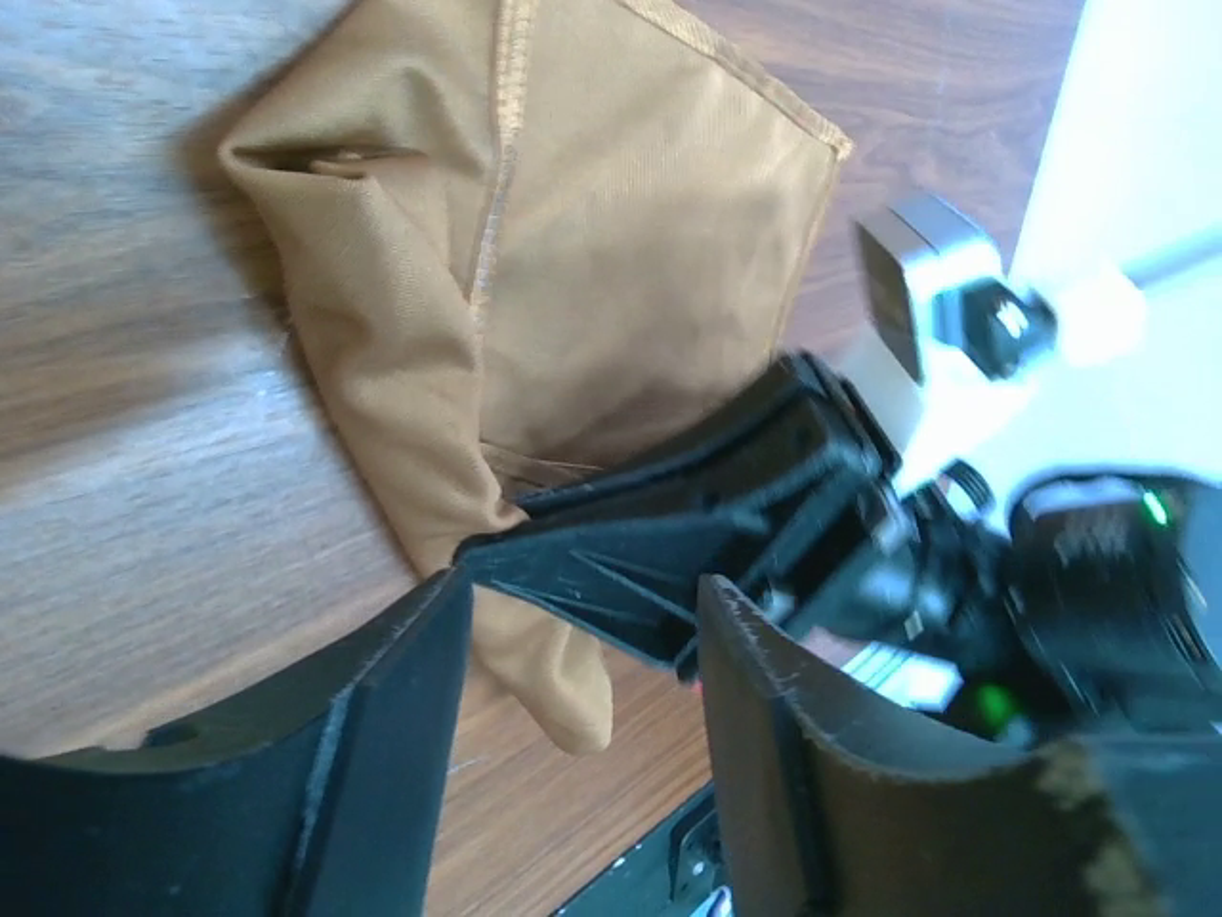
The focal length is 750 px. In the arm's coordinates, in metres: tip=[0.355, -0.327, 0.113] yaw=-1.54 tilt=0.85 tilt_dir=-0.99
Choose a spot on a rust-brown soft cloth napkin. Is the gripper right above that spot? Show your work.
Rust-brown soft cloth napkin: at (541, 211)
Where the gripper would land: (363, 450)
Error right in the image ≈ 0.071 m
Error up in the image ≈ 0.058 m
Image right, in the arm's axes = (cos(yaw), sin(yaw)) = (cos(-1.54), sin(-1.54)) = (0.031, -1.000)
Image up, in the arm's axes = (-sin(yaw), cos(yaw)) = (1.000, 0.031)
Move = error right * image right + error up * image up = 0.071 * (0.031, -1.000) + 0.058 * (1.000, 0.031) = (0.060, -0.069) m
New position = tip + move = (0.355, -0.327) + (0.060, -0.069) = (0.415, -0.396) m
Length of the move = sqrt(0.060^2 + (-0.069)^2) = 0.091 m
Lined up (within 0.02 m)? 0.091 >= 0.02, so no
